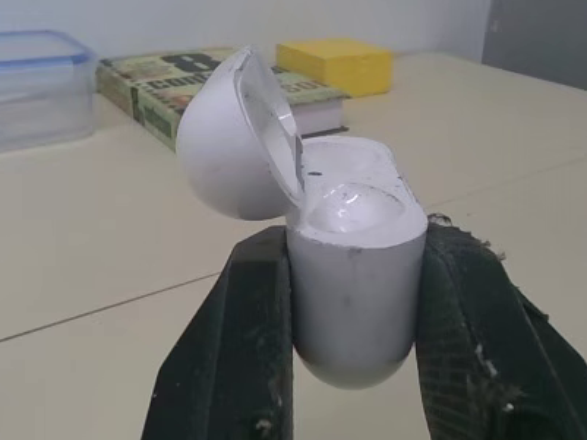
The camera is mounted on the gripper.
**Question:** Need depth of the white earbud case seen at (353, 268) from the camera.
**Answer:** 7.6 centimeters.

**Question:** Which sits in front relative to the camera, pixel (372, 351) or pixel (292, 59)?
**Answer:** Pixel (372, 351).

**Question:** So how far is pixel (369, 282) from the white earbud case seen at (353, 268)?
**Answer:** 0.3 centimeters.

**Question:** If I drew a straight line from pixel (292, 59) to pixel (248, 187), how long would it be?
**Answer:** 59.4 centimeters.

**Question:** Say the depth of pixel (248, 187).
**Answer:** 8.0 centimeters.

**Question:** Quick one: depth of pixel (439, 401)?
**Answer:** 7.4 centimeters.

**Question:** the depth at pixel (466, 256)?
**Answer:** 7.8 centimeters.

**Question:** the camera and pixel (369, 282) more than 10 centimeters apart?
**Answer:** No.

